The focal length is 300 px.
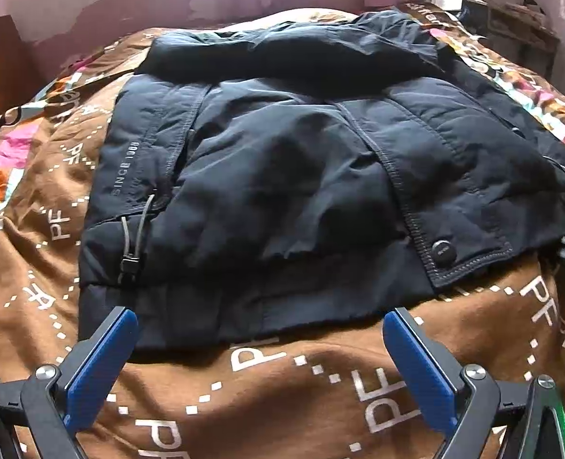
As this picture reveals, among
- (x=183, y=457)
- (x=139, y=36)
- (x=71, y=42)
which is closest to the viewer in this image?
(x=183, y=457)

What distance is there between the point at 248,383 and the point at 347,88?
277 mm

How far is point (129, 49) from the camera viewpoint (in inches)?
29.80

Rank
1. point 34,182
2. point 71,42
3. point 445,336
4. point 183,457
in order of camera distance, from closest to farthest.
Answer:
point 183,457 < point 445,336 < point 34,182 < point 71,42

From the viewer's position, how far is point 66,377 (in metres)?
0.06

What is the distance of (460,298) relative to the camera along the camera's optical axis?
0.436 feet

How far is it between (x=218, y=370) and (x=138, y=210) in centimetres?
11.1

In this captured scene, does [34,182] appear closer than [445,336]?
No

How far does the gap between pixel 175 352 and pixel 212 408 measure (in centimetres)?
4.0

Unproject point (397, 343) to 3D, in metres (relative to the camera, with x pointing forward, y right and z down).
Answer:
(0.098, 0.043, 0.042)

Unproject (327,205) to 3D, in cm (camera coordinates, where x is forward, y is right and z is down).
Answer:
(16.9, 2.6, -1.4)

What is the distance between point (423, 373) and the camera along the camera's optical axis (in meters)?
0.08

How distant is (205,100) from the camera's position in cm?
24.3

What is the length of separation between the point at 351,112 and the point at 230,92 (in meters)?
0.11

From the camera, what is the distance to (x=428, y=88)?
24.5 cm

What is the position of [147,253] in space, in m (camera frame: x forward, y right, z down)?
(0.159, -0.078, 0.014)

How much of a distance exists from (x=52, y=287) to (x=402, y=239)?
257 millimetres

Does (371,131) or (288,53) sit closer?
(371,131)

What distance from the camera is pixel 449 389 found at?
64mm

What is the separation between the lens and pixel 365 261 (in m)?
0.16

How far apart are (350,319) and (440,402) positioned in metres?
0.08

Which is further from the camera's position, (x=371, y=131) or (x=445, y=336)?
(x=371, y=131)

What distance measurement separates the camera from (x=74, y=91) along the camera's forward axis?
49.8 centimetres
